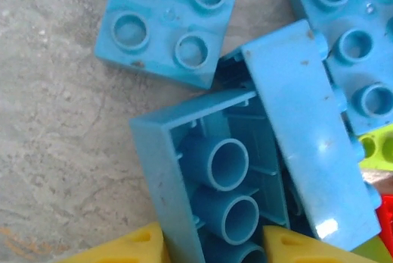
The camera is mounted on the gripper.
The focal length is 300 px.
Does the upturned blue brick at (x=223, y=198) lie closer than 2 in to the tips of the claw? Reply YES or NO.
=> YES
